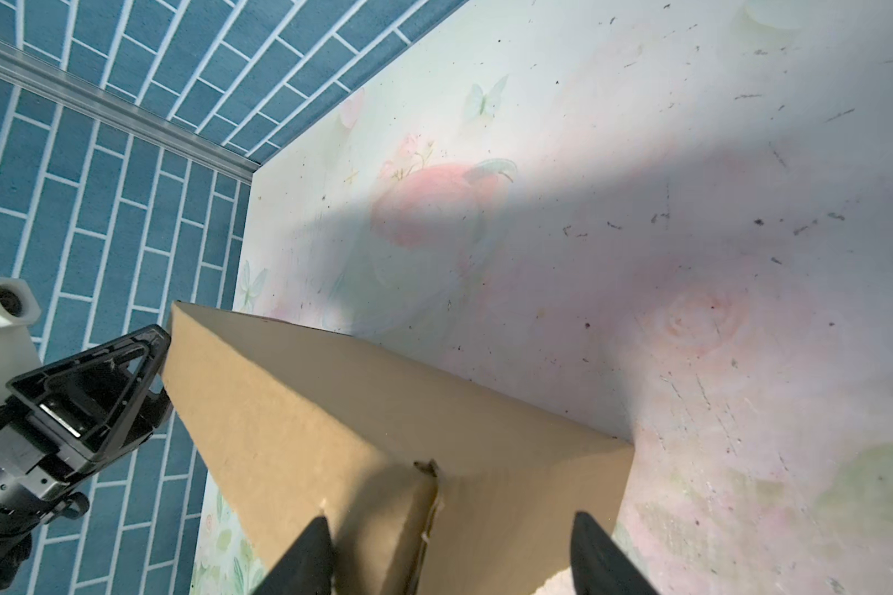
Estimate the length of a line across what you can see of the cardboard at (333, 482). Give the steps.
Real size ≈ 19.2 cm
Edge pixels: (186, 426), (560, 569)
Apparent size = √((560 - 186)² + (569 - 426)²) = 400 px
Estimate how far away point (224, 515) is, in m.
0.540
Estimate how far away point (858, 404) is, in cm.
15.5
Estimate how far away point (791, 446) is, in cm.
16.6
